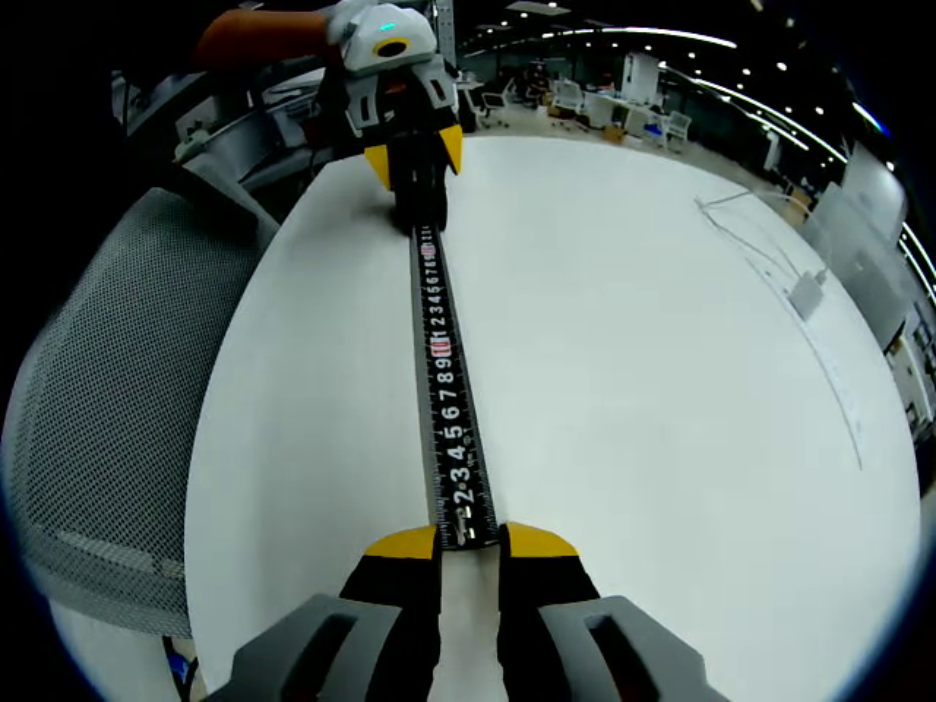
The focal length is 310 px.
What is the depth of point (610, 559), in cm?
11.0
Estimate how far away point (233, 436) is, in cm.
14.6
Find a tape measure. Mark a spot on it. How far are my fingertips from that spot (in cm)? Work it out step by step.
Where the fingertips would meet: at (481, 514), depth ~ 12.5 cm
Tape measure: at (465, 519), depth ~ 11.4 cm
Forward = object depth - fingertip depth = 11.4 - 12.5 = -1.1 cm
Right of the fingertips ~ -0.7 cm
Down from the fingertips ~ -0.3 cm
Total distance = sqrt(forward**2 + right**2 + down**2) = sqrt((-1.1)**2 + (-0.7)**2 + (-0.3)**2) = 1.3 cm
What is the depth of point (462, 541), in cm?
11.0
